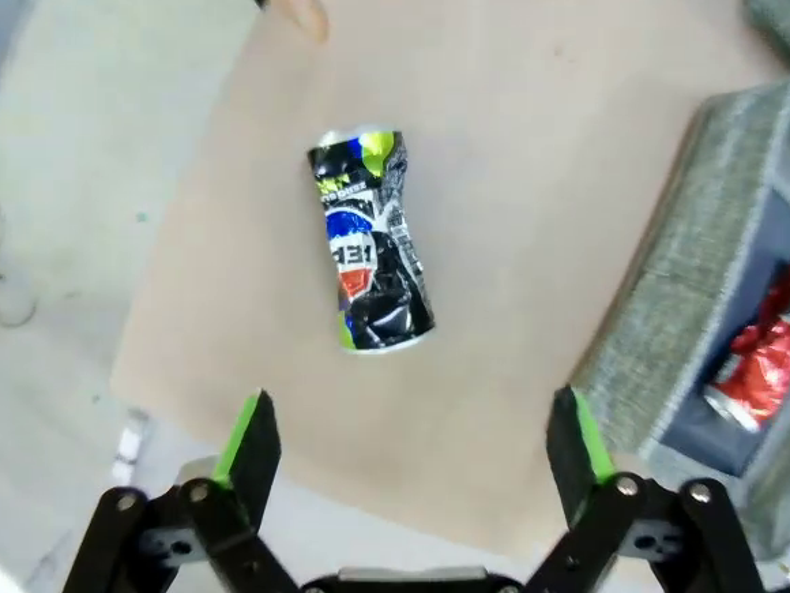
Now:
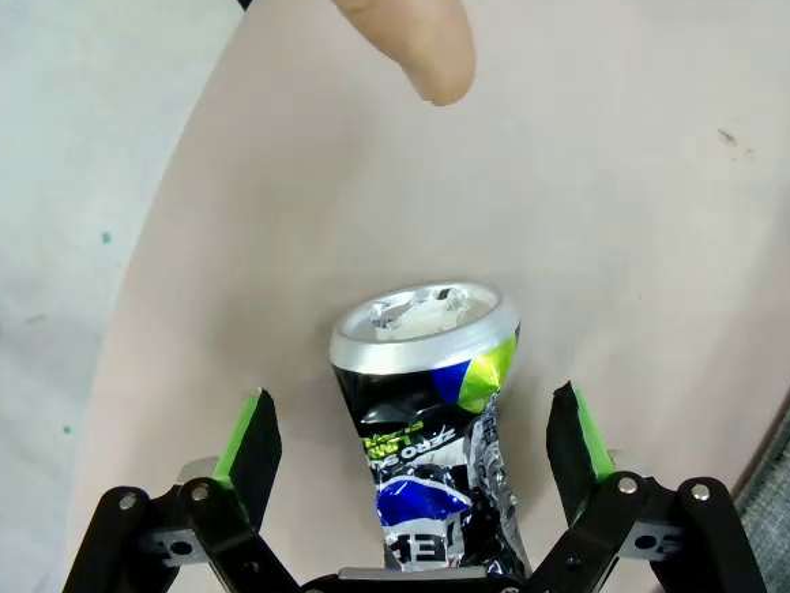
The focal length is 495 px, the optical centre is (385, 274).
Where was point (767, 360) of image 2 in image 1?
[610, 204]
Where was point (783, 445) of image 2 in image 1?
[638, 271]
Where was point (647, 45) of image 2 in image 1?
[489, 6]
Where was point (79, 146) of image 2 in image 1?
[115, 138]
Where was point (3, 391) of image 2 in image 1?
[36, 364]
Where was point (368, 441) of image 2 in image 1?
[313, 190]
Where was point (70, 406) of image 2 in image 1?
[99, 376]
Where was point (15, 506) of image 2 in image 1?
[41, 476]
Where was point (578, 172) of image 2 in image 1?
[443, 78]
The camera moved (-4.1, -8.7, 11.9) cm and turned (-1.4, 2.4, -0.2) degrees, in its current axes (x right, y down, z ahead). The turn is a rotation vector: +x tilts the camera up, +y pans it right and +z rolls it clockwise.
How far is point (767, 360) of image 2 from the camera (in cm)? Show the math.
In image 1: (610, 204)
Lens distortion: too large to triangulate
Estimated depth ≈ 16.8 cm
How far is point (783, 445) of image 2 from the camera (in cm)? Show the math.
In image 1: (638, 271)
Lens distortion: too large to triangulate
Estimated depth ≈ 16.5 cm
